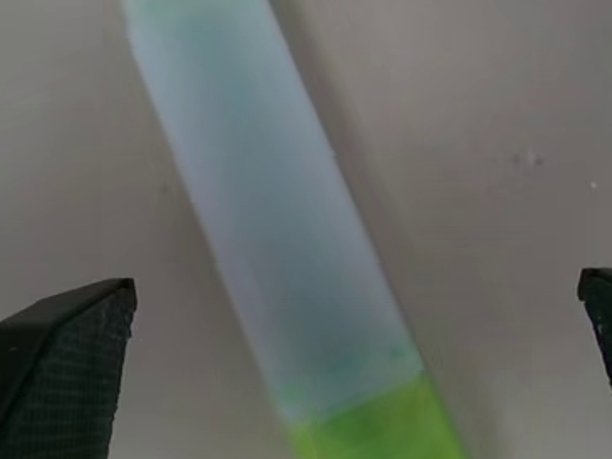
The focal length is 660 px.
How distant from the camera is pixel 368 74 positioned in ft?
0.41

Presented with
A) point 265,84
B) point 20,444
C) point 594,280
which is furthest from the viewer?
point 265,84

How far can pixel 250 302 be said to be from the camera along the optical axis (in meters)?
0.11

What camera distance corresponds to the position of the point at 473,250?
0.392ft

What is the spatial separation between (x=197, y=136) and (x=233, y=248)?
21 millimetres

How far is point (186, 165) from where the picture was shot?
11.8 cm

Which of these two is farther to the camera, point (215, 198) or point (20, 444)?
point (215, 198)

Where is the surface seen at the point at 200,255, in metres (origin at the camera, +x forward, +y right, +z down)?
(0.116, -0.018, 0.005)

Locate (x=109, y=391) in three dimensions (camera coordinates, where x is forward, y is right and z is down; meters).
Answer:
(0.090, -0.027, 0.022)

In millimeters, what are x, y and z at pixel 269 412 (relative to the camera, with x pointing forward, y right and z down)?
(111, -6, 31)

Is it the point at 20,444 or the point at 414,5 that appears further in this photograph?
the point at 414,5

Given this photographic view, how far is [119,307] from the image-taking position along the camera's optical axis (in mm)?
94

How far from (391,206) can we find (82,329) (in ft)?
0.20

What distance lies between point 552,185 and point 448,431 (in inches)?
1.95

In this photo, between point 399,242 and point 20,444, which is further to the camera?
point 399,242

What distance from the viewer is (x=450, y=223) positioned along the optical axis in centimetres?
12.0

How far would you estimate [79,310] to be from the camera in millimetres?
81

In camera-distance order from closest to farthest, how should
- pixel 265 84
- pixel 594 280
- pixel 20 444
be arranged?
pixel 20 444 → pixel 594 280 → pixel 265 84

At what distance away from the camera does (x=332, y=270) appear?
114 mm

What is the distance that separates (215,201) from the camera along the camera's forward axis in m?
0.12

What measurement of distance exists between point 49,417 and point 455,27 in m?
0.10

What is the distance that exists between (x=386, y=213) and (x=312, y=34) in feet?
0.12
